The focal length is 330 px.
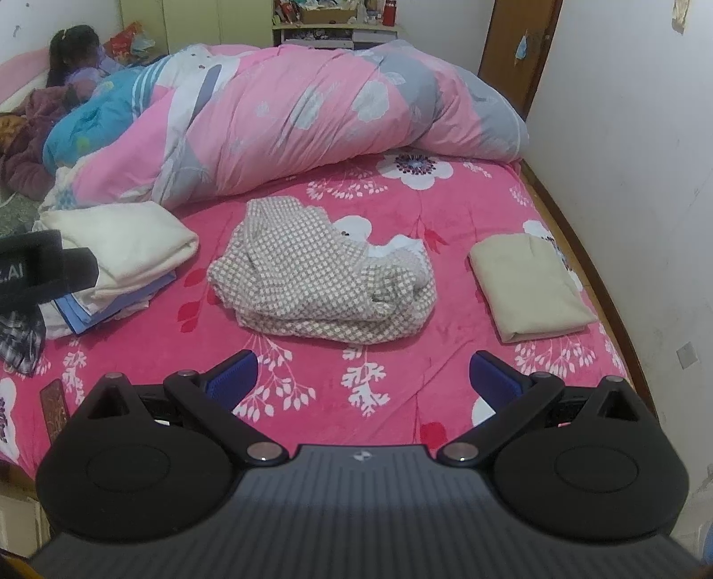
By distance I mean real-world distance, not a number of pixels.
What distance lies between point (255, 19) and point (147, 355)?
2.026m

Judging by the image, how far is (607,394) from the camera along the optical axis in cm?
6.9

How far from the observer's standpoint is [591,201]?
1339 mm

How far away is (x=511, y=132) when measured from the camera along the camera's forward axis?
0.925 meters

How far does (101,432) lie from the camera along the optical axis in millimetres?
50

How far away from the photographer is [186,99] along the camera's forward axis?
667 millimetres

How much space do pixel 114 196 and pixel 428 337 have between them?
0.799 meters

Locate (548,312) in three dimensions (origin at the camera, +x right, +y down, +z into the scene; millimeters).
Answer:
(397, 78, 620)

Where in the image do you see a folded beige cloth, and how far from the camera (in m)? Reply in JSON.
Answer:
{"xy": [530, 285], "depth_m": 0.660}

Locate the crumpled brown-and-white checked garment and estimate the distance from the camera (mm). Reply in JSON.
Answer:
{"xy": [321, 285], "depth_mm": 558}

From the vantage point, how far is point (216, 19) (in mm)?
1469

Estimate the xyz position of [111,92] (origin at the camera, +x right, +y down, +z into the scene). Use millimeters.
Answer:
(-736, -542, 668)

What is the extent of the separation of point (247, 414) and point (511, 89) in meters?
2.313

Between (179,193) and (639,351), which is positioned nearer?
(179,193)

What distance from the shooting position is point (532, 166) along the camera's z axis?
1811mm

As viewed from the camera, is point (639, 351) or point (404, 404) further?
point (639, 351)

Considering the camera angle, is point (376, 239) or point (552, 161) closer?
point (376, 239)

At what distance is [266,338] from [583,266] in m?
1.582

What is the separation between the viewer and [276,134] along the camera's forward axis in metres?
0.719
